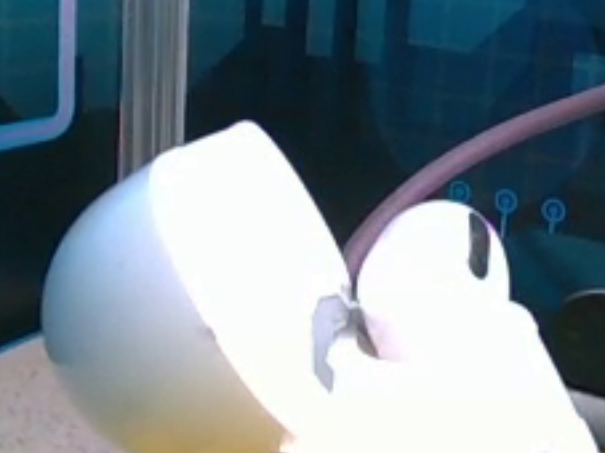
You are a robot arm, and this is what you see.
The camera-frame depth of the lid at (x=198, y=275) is 0.069 m.
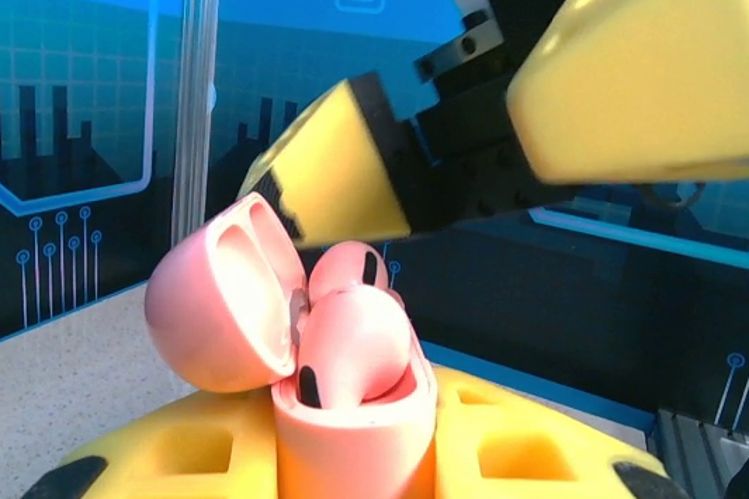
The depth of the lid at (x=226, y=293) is 0.061 m.
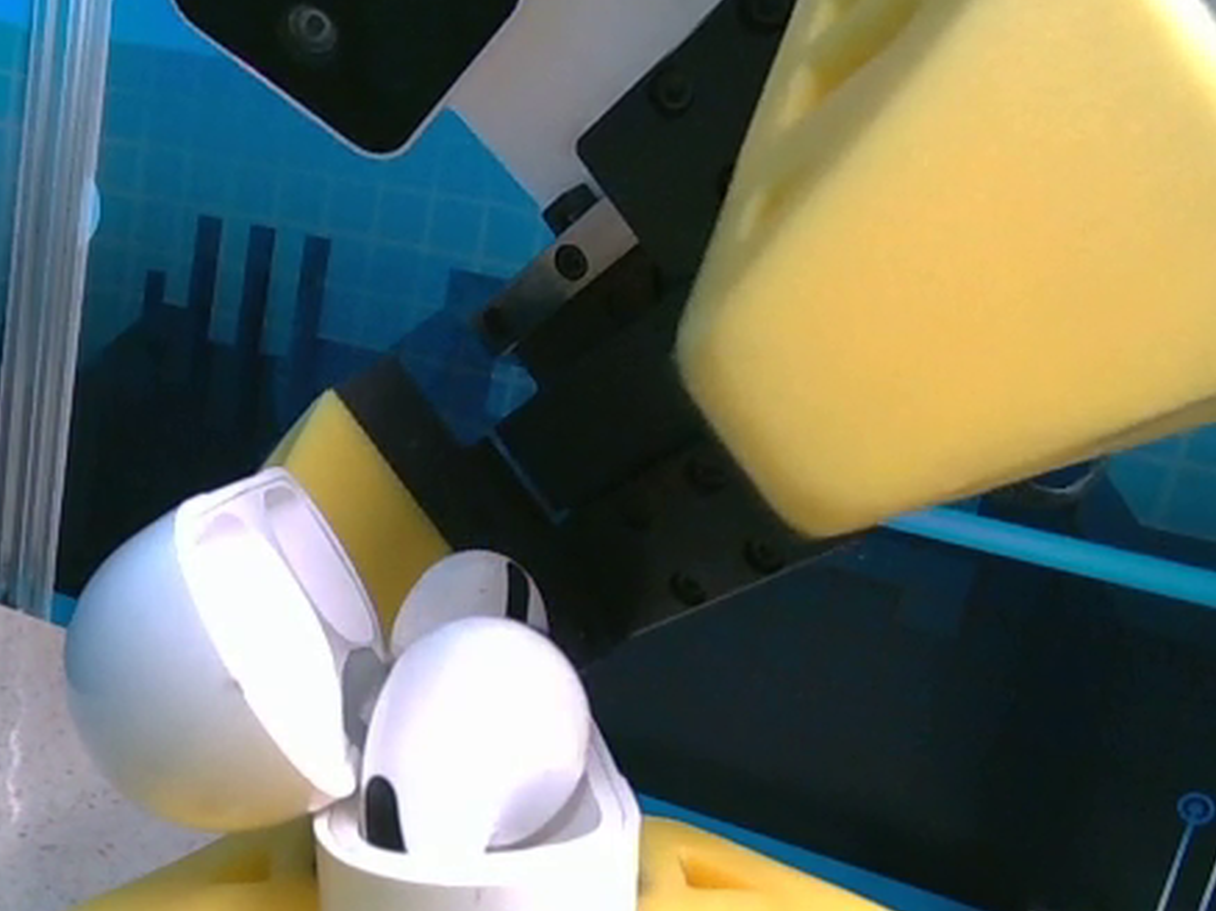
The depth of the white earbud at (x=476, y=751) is 0.068 m.
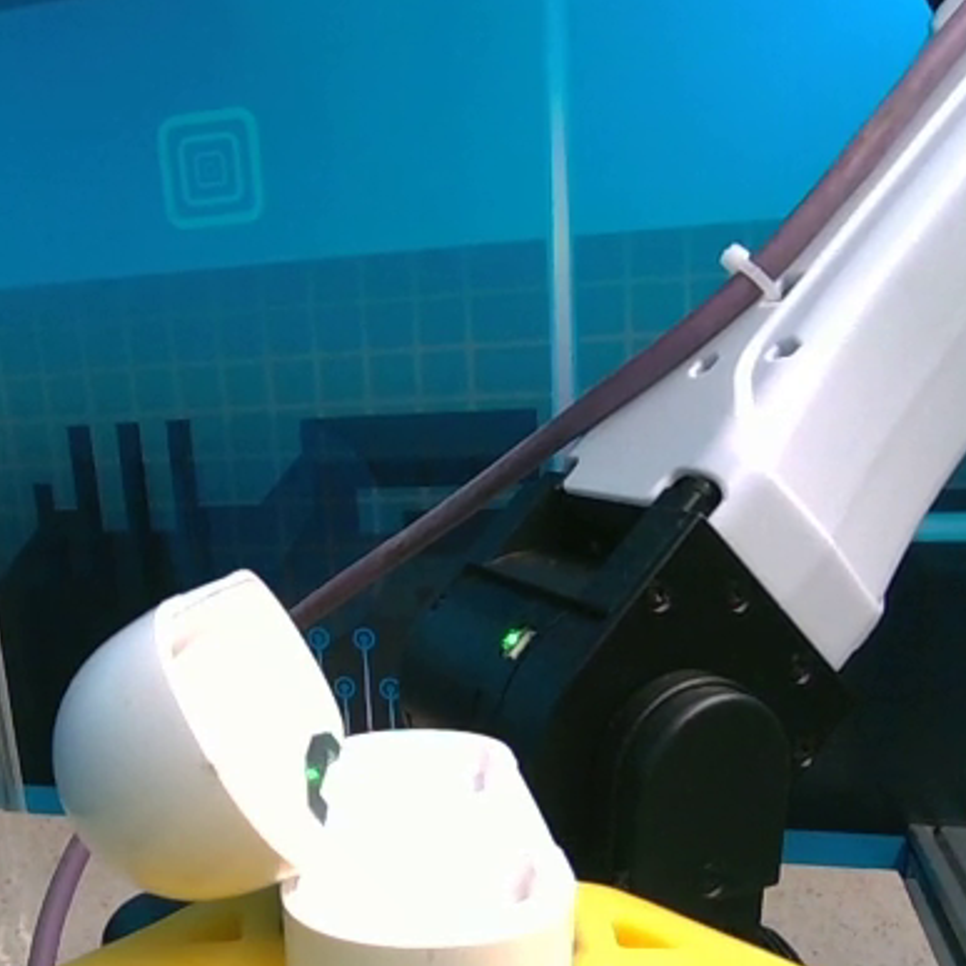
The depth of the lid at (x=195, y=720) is 0.070 m.
